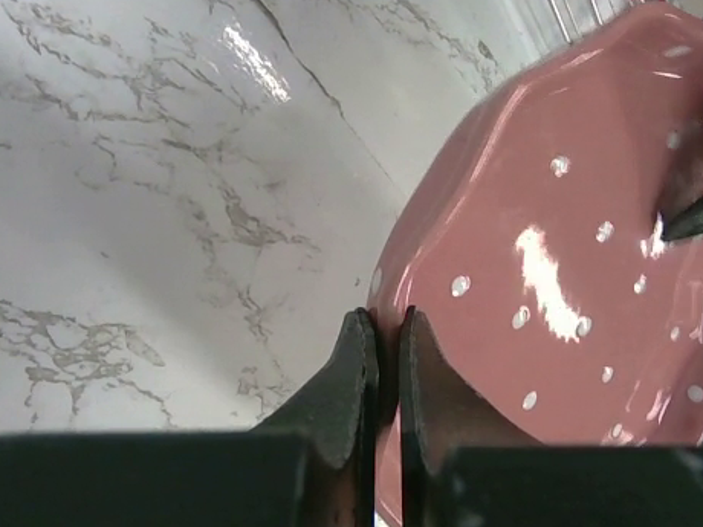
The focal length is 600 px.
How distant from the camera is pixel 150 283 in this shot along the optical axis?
0.733 ft

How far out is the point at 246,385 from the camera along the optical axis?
0.818 ft

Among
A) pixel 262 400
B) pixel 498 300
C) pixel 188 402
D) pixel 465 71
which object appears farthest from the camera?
pixel 465 71

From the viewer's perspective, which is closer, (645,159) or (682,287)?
(645,159)

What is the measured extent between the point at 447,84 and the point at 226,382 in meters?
0.195

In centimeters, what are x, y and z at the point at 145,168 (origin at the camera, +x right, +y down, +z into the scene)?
(-7.4, -3.4, 22.1)

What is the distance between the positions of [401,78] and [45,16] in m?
0.162

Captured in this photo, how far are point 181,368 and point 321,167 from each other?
0.105m

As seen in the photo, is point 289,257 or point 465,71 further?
point 465,71

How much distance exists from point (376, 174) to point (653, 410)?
0.161 meters

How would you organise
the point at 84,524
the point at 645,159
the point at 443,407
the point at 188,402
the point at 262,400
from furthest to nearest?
1. the point at 262,400
2. the point at 188,402
3. the point at 645,159
4. the point at 443,407
5. the point at 84,524

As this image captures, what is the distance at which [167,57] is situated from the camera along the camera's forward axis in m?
0.225

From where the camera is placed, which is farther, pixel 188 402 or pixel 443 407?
pixel 188 402

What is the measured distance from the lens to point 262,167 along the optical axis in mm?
252

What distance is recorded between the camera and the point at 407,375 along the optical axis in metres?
0.100

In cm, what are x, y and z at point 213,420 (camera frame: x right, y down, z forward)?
(-5.4, 6.1, 24.0)

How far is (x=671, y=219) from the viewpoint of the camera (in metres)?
0.204

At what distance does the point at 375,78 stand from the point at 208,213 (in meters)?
0.111

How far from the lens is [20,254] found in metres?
0.197

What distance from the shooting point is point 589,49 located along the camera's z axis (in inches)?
6.09

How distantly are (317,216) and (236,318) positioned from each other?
0.192 feet

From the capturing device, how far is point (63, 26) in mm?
203

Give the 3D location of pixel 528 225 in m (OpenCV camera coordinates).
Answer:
(0.051, -0.011, 0.168)
